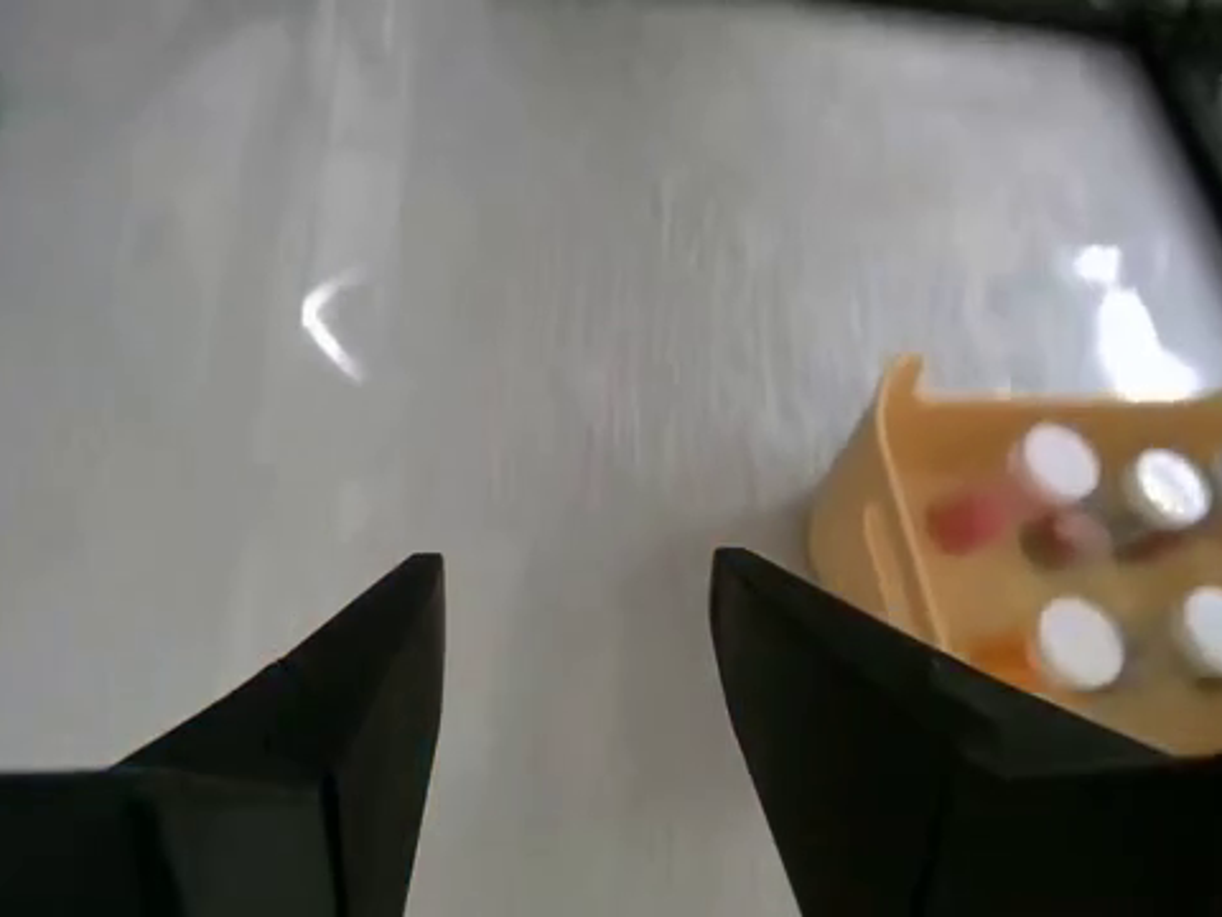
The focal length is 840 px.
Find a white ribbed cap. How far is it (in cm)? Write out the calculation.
Pixel: (1220, 635)
Endpoints: (1220, 589), (1220, 678)
Apparent size = 678 - 589 = 89 px
Real size ≈ 2.7 cm
Distance from the camera = focal length · real size / apparent size = 840 · 2.7 / 89 = 25.5 cm
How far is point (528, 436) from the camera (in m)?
0.31
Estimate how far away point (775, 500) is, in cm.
31.1
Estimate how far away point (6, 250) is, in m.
0.31
